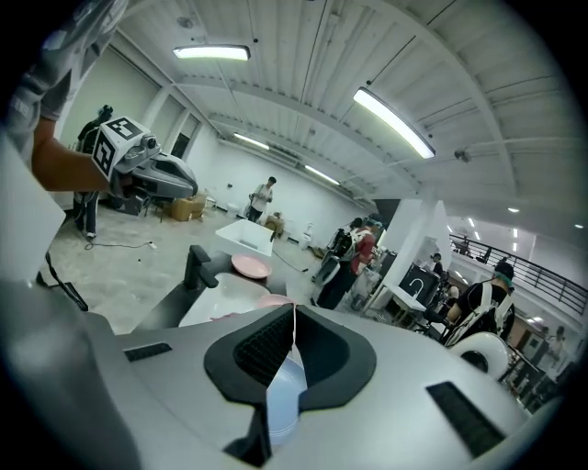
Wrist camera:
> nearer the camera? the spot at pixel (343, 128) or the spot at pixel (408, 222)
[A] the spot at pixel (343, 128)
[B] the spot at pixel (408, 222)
[A]
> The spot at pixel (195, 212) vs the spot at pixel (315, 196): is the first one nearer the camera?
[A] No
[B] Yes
[B]
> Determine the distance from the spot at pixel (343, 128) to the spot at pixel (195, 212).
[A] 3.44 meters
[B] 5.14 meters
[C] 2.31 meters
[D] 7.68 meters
[A]
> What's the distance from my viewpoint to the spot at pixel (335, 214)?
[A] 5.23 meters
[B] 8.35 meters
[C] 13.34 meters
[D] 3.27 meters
[A]
